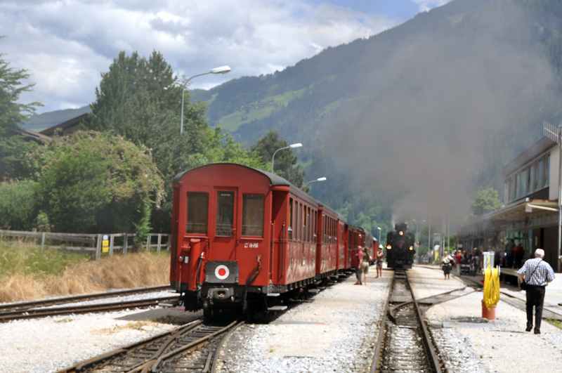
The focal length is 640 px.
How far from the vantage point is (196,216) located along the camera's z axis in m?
13.4

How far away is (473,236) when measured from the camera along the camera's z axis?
64938 mm

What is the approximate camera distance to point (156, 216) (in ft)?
124

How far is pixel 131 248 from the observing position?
99.3ft

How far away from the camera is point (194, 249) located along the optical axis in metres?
13.0

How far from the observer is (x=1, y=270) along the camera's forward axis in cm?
1797

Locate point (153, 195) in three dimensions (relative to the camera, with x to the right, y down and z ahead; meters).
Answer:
(-6.84, 0.49, 34.34)

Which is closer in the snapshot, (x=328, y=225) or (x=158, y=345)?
(x=158, y=345)

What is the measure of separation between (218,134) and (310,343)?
6593 cm

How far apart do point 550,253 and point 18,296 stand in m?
26.5

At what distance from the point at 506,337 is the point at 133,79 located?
51938 millimetres

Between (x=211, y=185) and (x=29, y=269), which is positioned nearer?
(x=211, y=185)

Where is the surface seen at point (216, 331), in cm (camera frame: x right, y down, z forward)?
(-120, 267, 1180)

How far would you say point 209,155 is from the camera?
204 ft

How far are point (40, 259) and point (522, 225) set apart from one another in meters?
32.0

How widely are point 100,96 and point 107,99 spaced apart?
1.30 meters

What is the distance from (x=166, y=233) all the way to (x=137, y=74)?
2524 centimetres

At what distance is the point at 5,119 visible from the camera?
46344mm

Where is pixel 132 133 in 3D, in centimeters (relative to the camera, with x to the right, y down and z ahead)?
(-925, -332, 3984)

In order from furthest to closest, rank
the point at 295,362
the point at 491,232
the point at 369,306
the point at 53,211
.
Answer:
the point at 491,232 → the point at 53,211 → the point at 369,306 → the point at 295,362

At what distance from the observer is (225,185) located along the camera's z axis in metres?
13.4

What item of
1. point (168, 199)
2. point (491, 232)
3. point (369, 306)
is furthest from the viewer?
point (491, 232)

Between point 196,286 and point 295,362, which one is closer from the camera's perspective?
point 295,362
